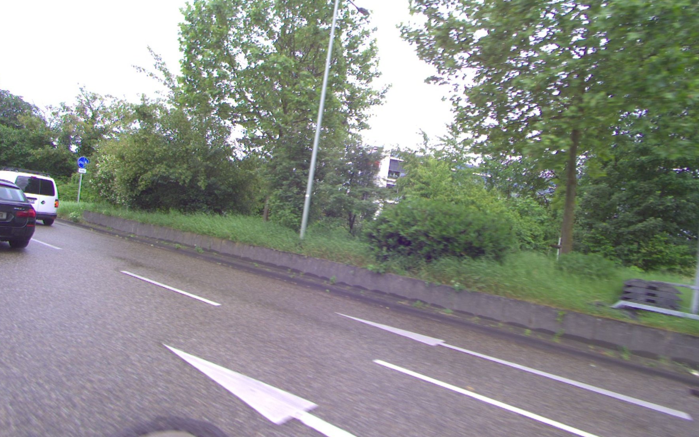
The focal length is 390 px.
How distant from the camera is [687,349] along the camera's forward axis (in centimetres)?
608

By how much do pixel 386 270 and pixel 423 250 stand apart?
96cm

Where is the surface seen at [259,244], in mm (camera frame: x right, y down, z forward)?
(-2690, 728, 11489)

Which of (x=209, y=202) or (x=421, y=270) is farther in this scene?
(x=209, y=202)

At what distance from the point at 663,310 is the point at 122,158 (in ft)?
54.7

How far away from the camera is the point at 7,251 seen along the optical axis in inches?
332

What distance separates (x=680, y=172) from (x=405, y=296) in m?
19.1

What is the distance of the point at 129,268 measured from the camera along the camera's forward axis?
28.0 feet

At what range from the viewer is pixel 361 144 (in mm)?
10711

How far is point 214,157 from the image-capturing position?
14378 millimetres

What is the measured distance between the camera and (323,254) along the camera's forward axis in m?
10.3

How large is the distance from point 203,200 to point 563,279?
41.0 feet

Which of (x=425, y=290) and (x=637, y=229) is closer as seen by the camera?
(x=425, y=290)

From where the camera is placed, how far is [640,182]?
21366 mm

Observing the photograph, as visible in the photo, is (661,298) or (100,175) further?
(100,175)

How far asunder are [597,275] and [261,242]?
8.49 metres

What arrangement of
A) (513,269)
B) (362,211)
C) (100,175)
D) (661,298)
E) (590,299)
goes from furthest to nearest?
1. (100,175)
2. (362,211)
3. (513,269)
4. (590,299)
5. (661,298)

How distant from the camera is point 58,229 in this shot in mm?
14472

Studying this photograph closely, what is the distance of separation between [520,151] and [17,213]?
10.6 meters

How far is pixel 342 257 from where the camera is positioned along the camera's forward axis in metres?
9.87

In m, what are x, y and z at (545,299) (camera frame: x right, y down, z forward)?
(3.72, 1.48, 7.36)

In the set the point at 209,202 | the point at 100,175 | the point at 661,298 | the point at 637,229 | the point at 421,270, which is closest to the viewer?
the point at 661,298

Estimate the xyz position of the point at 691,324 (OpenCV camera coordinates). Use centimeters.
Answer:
(549, 164, 621)
